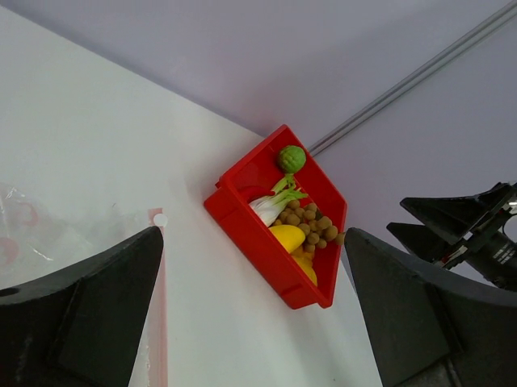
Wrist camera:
The red chili pepper located at (252, 193) appears at a camera distance of 0.639 m.
The green round fruit located at (292, 159) is approximately 0.073 m in width.
The green round fruit located at (292, 159) is at a depth of 0.806 m.
